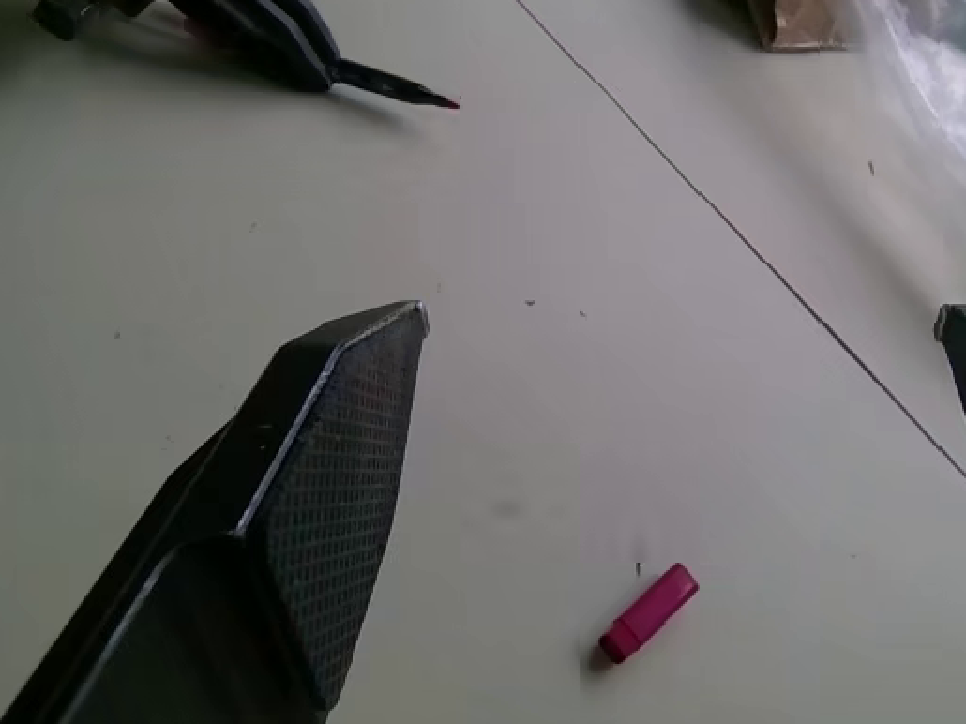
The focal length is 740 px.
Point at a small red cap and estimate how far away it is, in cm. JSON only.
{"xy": [651, 612], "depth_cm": 18.8}
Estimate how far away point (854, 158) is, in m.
0.424
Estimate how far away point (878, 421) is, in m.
0.283
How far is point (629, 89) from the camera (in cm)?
38.5
